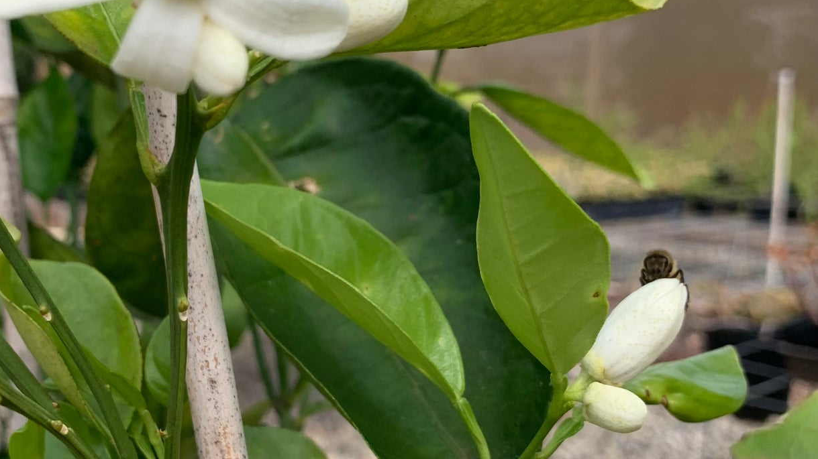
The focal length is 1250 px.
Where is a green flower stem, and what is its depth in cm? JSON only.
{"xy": [177, 289], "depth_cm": 14.1}
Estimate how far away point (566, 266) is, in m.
0.141
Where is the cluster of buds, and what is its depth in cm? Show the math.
Location: (628, 352)
Edges: (593, 422), (671, 277)
Size in pixels = √((671 - 593)² + (422 - 277)²) = 165 px
True size ≈ 2.0 cm
Depth = focal length · true size / size in pixels = 1250 · 2.0 / 165 = 15.2 cm
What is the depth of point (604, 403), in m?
0.148
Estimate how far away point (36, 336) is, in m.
0.156
